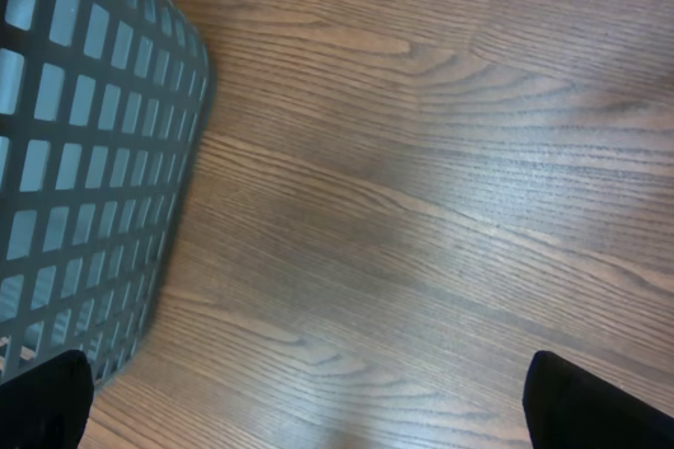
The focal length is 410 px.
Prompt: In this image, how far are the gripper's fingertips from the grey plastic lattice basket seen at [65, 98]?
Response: 186mm

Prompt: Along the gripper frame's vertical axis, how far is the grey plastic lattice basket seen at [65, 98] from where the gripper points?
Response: 41mm up

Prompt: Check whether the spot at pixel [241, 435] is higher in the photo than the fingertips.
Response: no

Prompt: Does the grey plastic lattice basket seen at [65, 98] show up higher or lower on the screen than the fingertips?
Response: higher

